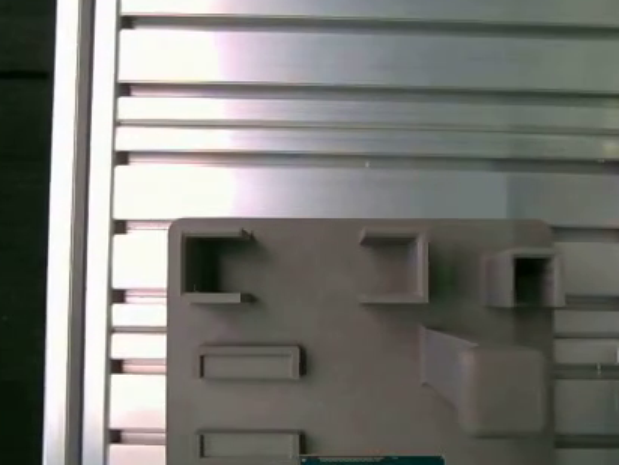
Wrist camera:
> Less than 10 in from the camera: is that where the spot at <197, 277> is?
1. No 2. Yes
1
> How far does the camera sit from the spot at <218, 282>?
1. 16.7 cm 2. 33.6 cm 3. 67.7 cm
2
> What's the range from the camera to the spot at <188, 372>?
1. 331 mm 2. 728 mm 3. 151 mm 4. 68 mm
1
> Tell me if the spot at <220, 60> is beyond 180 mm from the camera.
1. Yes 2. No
1
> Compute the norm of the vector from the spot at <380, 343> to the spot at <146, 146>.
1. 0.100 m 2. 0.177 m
2
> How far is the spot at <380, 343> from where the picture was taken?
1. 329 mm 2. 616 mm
1
